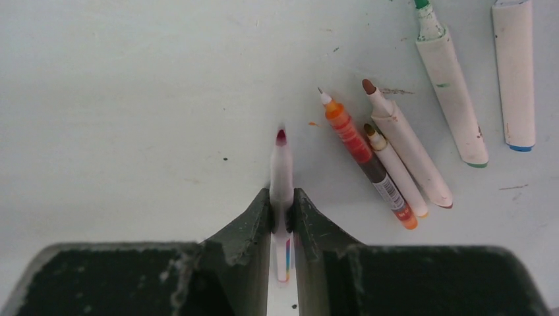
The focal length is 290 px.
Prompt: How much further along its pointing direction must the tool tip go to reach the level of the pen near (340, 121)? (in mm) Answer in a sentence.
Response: The remaining forward travel before the fingers are even with the pen near (340, 121) is 12 millimeters.

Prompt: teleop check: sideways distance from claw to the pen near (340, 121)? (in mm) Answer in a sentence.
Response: Measured sideways from the fingers, the position of the pen near (340, 121) is 27 millimeters to the right.

